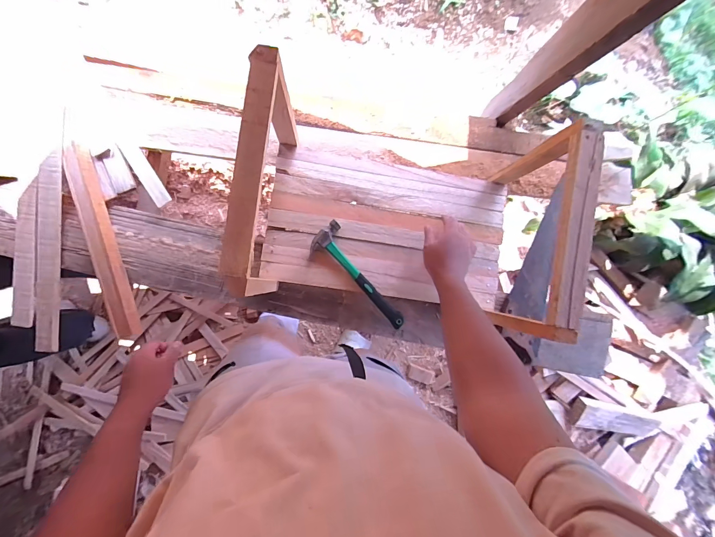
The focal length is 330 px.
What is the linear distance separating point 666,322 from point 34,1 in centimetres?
319.1

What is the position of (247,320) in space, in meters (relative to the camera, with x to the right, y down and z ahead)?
(-0.441, 0.209, 1.322)

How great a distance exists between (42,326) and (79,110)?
0.447m

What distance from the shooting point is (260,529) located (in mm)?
230

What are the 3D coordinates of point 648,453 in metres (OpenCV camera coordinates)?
(1.248, 0.791, 1.413)

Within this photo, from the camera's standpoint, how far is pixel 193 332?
1.306 m

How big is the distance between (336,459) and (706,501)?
240.9 centimetres

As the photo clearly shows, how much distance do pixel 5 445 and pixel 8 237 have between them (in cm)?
109.0

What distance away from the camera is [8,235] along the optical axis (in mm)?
667

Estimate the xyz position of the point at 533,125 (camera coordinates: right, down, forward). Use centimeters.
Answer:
(116.2, -94.7, 218.2)

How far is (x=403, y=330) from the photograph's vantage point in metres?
0.736

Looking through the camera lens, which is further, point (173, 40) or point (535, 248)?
point (173, 40)

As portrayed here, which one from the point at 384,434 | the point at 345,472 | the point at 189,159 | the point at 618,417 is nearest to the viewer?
the point at 345,472

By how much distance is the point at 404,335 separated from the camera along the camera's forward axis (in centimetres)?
73.8

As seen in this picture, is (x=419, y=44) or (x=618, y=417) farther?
(x=419, y=44)

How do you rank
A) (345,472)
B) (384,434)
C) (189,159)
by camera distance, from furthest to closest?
(189,159), (384,434), (345,472)

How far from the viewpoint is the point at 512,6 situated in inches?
82.50

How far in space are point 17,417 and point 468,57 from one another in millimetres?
2924

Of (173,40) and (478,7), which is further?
(478,7)

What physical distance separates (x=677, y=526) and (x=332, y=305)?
2.009 metres

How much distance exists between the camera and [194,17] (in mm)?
1786

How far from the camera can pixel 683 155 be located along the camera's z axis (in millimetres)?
1184

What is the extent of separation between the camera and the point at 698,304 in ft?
4.308
